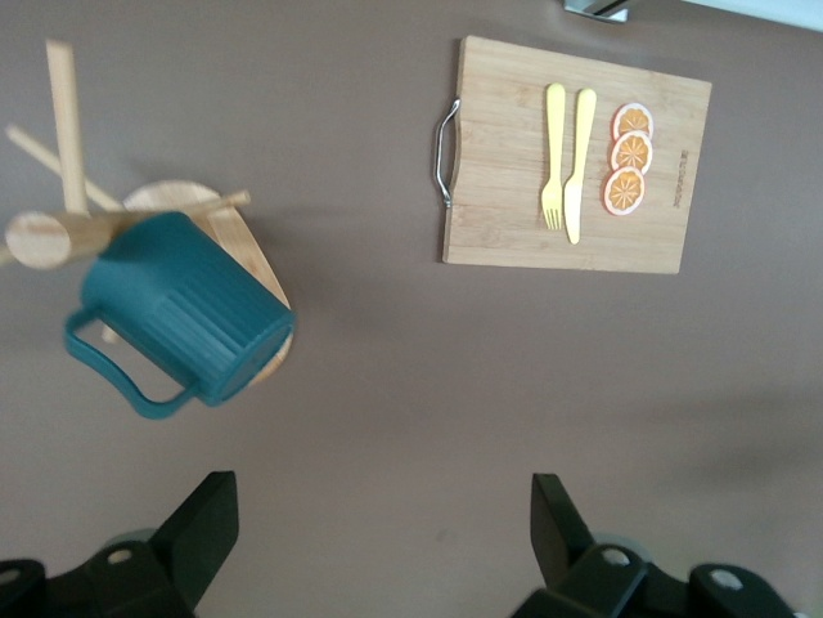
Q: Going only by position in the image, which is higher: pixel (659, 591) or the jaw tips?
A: the jaw tips
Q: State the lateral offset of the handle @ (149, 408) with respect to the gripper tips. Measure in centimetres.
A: left by 13.9
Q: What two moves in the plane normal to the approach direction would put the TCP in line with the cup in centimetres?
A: left by 12.8 / up by 6.9
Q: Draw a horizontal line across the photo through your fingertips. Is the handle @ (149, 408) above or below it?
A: above
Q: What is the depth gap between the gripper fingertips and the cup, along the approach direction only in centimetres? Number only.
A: 11.4
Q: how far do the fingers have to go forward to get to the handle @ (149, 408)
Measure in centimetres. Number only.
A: 11.4
